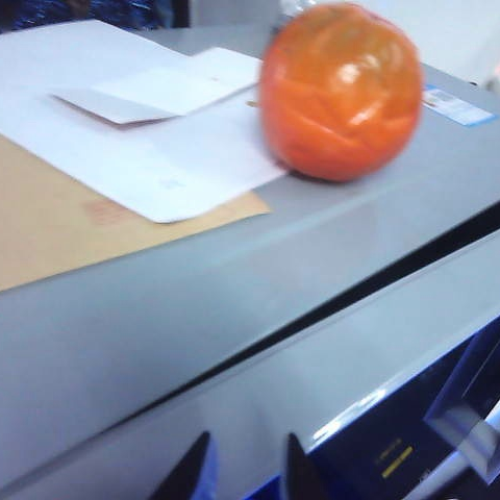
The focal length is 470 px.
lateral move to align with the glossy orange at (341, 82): Right by 26 mm.
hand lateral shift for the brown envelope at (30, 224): Left by 85 mm.
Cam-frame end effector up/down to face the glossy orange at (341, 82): Up.
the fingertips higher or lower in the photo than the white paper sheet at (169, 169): Lower.
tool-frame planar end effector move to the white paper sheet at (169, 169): Left by 48 mm, up by 9 mm.
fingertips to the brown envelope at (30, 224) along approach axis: 85 mm.
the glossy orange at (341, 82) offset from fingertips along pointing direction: 128 mm.
